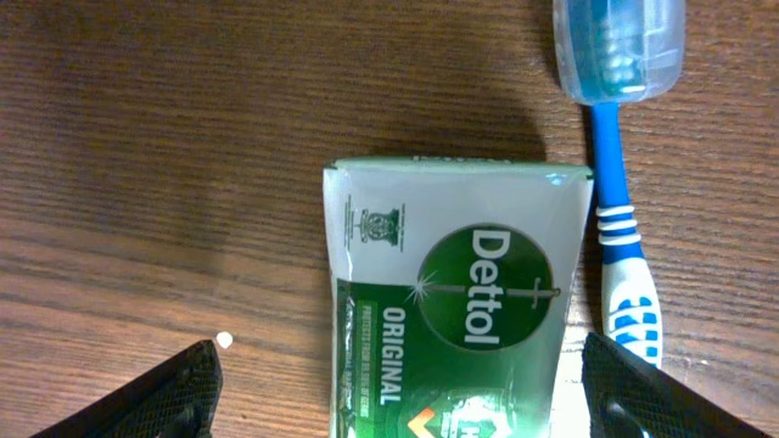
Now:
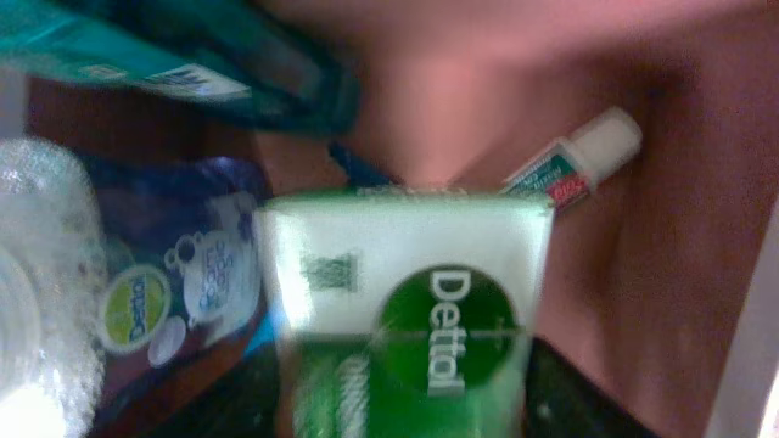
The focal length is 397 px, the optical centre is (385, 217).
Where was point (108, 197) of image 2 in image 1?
out of view
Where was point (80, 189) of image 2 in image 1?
out of view
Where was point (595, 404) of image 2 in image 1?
on the gripper
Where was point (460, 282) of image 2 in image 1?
moved
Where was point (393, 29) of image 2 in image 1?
out of view
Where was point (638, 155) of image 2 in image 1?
out of view
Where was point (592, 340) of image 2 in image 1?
out of view
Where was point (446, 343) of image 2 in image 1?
moved
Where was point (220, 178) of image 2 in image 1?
out of view
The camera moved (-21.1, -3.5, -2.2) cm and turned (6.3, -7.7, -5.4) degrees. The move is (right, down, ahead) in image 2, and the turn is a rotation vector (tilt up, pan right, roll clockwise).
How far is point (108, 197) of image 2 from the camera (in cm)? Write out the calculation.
Same point in image 1: out of view, so can't triangulate
Depth by eye ≈ 10.2 cm
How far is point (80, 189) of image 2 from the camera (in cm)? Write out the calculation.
Same point in image 1: out of view, so can't triangulate
Depth by eye ≈ 9.6 cm
